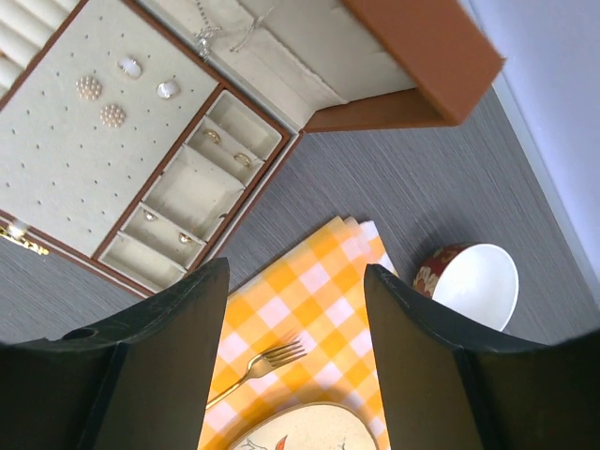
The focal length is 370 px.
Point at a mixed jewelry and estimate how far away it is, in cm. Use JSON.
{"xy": [113, 114], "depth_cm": 22.9}
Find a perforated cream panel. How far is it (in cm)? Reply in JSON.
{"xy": [85, 179], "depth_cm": 23.0}
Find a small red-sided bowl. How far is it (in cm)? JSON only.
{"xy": [473, 282], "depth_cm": 41.5}
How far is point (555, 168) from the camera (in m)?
0.473
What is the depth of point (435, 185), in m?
0.408
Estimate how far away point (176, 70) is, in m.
0.241
